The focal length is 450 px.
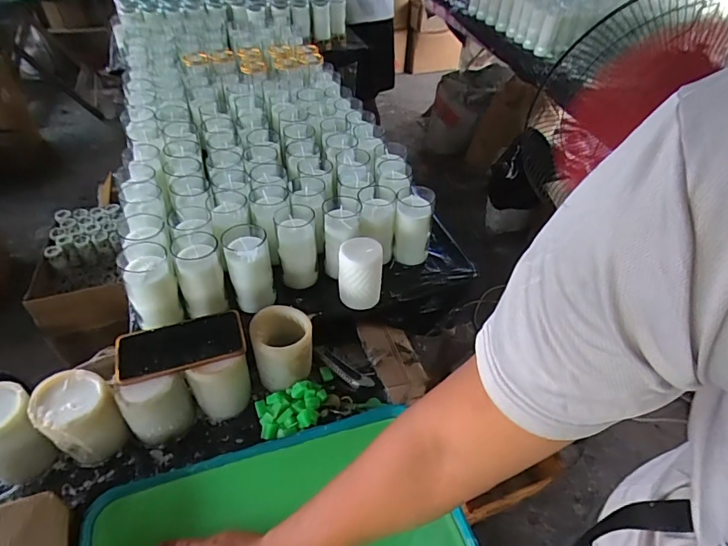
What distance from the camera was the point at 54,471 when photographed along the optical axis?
58.4cm

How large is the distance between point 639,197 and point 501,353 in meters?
0.135

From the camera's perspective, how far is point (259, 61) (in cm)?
118.3

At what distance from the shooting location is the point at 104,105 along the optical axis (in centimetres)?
235.6

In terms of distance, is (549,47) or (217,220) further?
(549,47)

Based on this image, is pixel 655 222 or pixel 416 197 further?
pixel 416 197

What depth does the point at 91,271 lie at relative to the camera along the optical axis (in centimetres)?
134.8

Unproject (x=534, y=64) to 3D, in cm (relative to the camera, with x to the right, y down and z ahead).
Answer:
(71.6, -87.7, 189.4)

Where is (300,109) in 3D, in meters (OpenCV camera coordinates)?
(-0.143, -0.365, 1.004)

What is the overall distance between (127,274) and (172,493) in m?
0.286

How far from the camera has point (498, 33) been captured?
2.243 meters

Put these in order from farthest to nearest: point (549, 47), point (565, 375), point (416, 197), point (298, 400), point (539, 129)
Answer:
point (539, 129) > point (549, 47) > point (416, 197) > point (298, 400) > point (565, 375)

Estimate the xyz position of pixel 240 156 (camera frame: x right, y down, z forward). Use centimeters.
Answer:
(-23.4, -21.9, 84.7)

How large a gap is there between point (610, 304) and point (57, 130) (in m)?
2.741

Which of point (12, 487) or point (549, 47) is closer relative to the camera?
point (12, 487)

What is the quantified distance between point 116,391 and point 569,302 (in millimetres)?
536

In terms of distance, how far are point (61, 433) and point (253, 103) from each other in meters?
0.737

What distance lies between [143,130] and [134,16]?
65.6cm

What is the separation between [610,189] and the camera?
22.2cm

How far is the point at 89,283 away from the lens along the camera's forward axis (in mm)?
1334

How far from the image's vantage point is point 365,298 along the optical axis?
733 millimetres

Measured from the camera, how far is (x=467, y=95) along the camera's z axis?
259.5 cm

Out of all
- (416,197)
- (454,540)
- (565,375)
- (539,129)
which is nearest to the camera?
(565,375)
